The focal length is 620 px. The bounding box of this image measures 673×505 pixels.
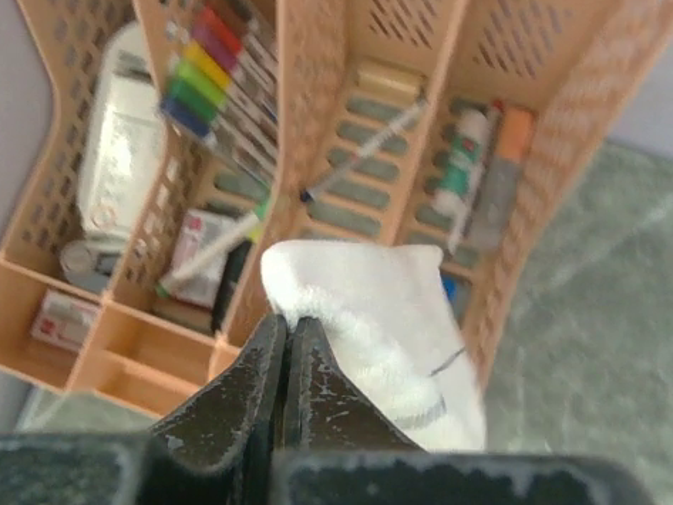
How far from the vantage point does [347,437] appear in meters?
0.078

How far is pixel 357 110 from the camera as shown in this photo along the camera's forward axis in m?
0.504

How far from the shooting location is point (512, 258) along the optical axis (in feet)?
1.312

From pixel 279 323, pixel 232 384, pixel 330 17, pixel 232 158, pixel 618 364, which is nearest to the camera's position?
pixel 232 384

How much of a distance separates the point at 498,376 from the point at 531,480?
449 millimetres

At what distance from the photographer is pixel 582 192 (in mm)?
489

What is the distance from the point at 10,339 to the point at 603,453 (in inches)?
17.14

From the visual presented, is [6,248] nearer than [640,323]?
Yes

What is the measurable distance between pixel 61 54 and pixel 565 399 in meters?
0.426

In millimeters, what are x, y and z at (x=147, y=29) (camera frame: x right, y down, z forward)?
(-104, -123, 334)

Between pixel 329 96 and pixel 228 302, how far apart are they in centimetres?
17.3

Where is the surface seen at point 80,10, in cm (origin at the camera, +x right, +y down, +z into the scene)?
(-16.9, -16.0, 39.9)

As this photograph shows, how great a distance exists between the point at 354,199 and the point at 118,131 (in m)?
0.183

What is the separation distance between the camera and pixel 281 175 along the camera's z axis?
39.5cm

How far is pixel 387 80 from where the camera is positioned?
49.7 cm

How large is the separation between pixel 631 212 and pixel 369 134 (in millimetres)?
214

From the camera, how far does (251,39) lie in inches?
16.55

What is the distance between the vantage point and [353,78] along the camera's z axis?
1.662 ft

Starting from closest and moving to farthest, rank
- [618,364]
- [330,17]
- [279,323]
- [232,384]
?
[232,384] → [279,323] → [330,17] → [618,364]

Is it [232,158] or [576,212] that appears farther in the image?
[576,212]

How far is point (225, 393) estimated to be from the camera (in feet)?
0.306

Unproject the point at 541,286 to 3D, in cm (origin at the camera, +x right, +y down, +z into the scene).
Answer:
(15.7, 2.6, 47.4)

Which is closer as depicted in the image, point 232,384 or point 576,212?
point 232,384
